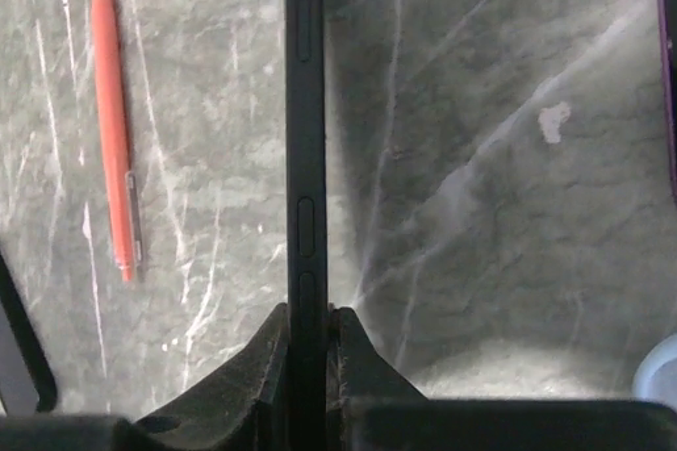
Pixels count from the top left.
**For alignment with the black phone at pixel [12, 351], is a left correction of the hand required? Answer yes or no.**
Yes.

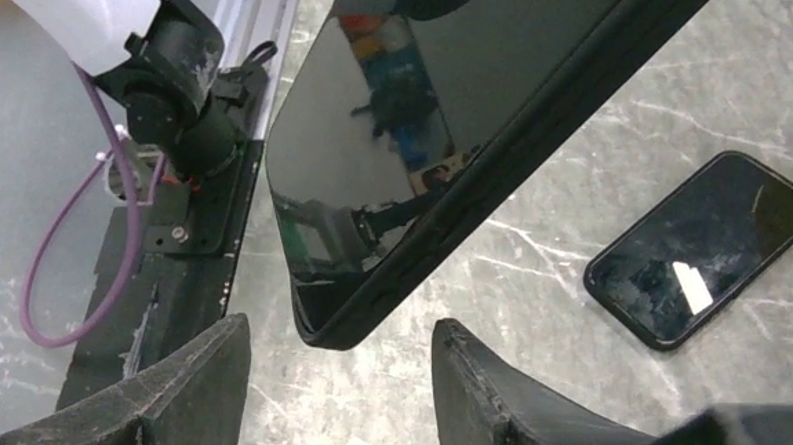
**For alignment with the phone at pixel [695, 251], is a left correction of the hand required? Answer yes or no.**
No.

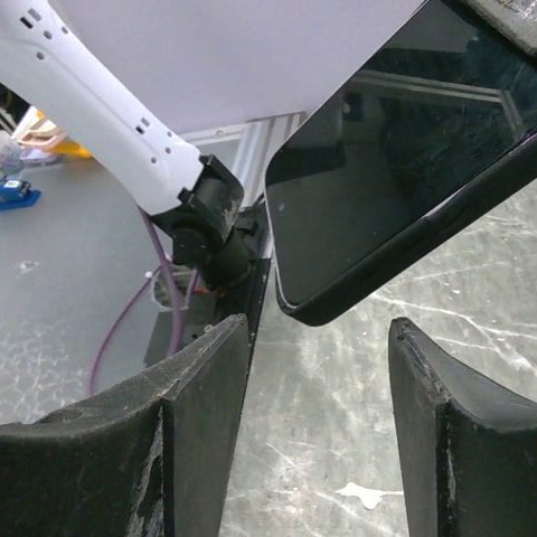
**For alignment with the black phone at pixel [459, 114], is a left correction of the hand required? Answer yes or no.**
No.

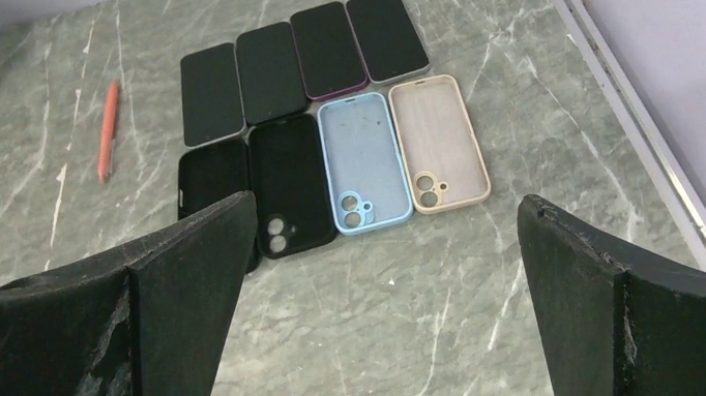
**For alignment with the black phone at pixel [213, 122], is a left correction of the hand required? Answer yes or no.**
Yes.

